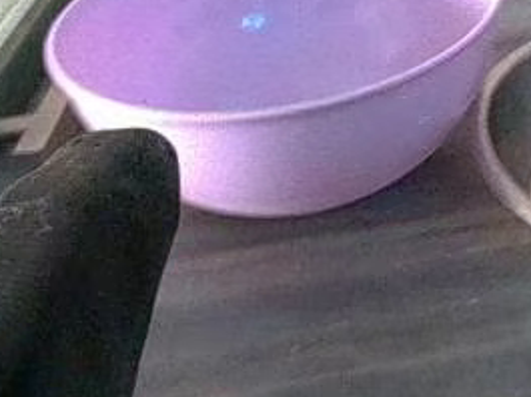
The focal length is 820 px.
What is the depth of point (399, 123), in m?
0.215
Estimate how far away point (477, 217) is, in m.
0.249
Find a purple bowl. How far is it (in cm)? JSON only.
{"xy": [273, 51], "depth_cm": 30.2}
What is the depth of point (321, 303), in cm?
22.8
